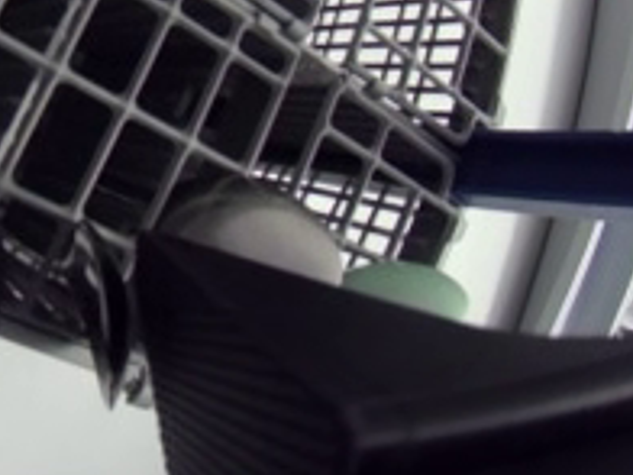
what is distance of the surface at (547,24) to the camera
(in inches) I'd say 16.4 in.
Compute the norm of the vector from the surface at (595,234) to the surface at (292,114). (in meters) roughly 0.305 m
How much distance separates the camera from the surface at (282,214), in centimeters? Roughly 13.2 cm.
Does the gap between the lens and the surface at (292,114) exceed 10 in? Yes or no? No.
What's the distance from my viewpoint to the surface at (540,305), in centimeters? 42.1 cm from the camera.
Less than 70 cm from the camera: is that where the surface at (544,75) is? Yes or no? Yes.
